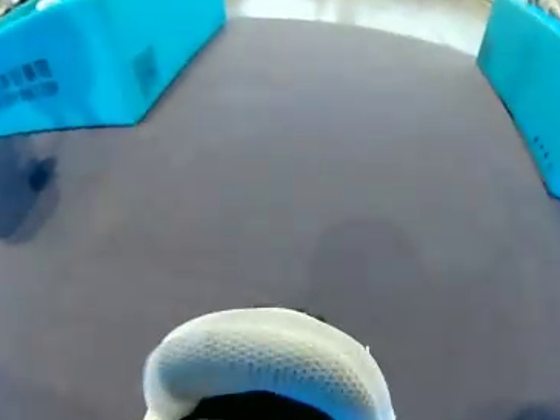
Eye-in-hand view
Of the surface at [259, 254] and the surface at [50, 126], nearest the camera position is the surface at [259, 254].
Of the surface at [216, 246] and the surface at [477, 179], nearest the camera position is the surface at [216, 246].
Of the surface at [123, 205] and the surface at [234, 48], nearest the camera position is the surface at [123, 205].
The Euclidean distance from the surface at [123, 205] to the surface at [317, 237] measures 14.2 cm.
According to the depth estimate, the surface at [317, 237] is 20.4 cm from the camera.
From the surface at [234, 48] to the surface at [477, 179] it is 32.6 cm.
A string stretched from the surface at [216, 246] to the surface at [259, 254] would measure 2.8 cm.
